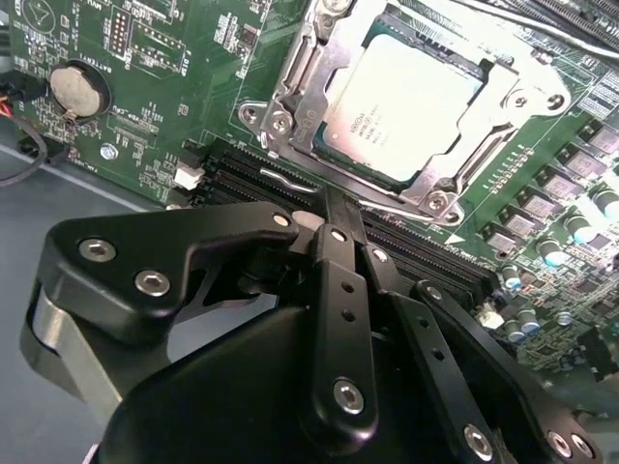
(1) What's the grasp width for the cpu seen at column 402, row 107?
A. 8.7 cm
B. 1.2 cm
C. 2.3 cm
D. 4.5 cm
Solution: D. 4.5 cm
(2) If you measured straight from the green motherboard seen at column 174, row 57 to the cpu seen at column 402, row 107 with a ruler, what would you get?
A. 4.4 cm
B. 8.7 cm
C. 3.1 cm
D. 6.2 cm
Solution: B. 8.7 cm
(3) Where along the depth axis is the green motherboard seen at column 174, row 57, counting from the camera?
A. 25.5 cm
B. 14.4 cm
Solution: B. 14.4 cm
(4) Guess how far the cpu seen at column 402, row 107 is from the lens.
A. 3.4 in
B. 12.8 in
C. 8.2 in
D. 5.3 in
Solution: D. 5.3 in
